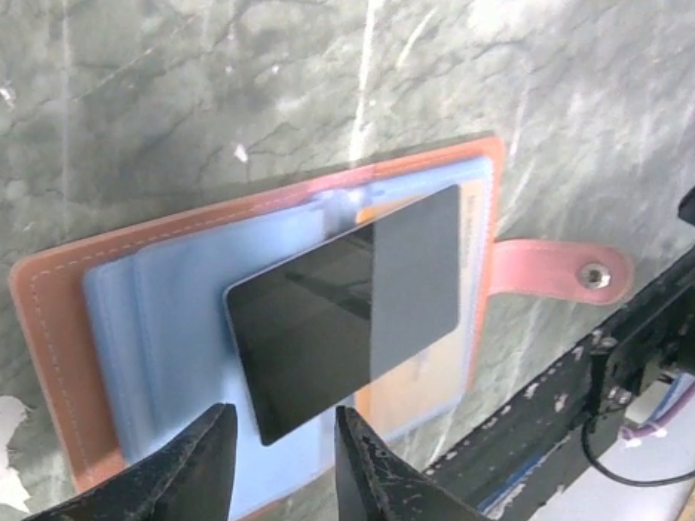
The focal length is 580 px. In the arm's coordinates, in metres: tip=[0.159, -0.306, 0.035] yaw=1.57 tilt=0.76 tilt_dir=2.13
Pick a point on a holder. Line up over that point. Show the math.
Holder: at (54, 322)
Where the gripper would land: (269, 390)
Gap right in the picture: about -0.050 m
Gap up in the picture: about 0.034 m
Picture right, in the arm's axes = (cos(yaw), sin(yaw)) = (cos(1.57), sin(1.57)) = (0.001, 1.000)
Picture up, in the arm's axes = (-sin(yaw), cos(yaw)) = (-1.000, 0.001)
Move = gap right * picture right + gap up * picture up = -0.050 * (0.001, 1.000) + 0.034 * (-1.000, 0.001) = (-0.034, -0.050) m
Target = tip + move = (0.159, -0.306) + (-0.034, -0.050) = (0.125, -0.356) m
Length of the move = sqrt((-0.034)^2 + (-0.050)^2) = 0.060 m
Already lined up (within 0.02 m)? 0.060 >= 0.02, so no
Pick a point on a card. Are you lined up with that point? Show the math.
Card: at (346, 307)
Where the gripper would land: (269, 390)
Gap right in the picture: about 0.027 m
Gap up in the picture: about 0.017 m
Picture right, in the arm's axes = (cos(yaw), sin(yaw)) = (cos(1.57), sin(1.57)) = (0.001, 1.000)
Picture up, in the arm's axes = (-sin(yaw), cos(yaw)) = (-1.000, 0.001)
Move = gap right * picture right + gap up * picture up = 0.027 * (0.001, 1.000) + 0.017 * (-1.000, 0.001) = (-0.017, 0.027) m
Target = tip + move = (0.159, -0.306) + (-0.017, 0.027) = (0.142, -0.279) m
Length of the move = sqrt((-0.017)^2 + 0.027^2) = 0.032 m
Lined up (within 0.02 m)? 0.032 >= 0.02, so no
